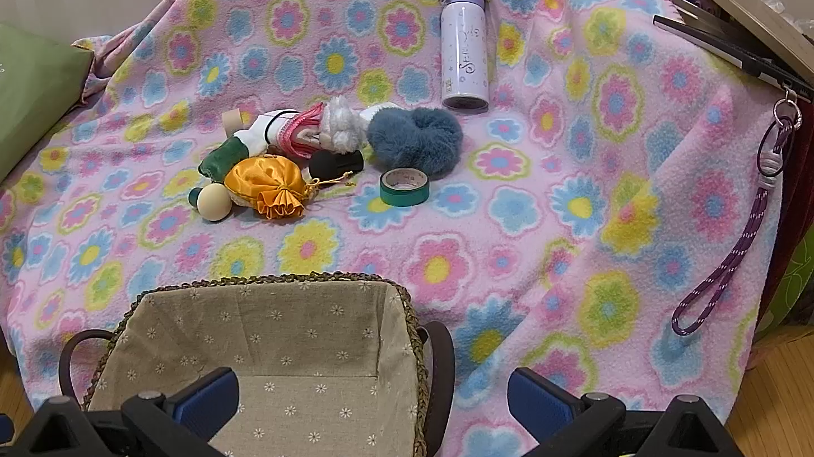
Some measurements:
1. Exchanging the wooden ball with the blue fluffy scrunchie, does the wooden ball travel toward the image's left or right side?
Right.
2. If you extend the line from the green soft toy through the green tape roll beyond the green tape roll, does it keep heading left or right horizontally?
Right.
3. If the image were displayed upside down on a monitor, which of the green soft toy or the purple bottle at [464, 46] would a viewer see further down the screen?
The purple bottle.
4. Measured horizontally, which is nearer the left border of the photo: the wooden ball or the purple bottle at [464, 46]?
The wooden ball.
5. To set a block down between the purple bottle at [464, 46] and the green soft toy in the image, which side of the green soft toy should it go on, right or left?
Right.
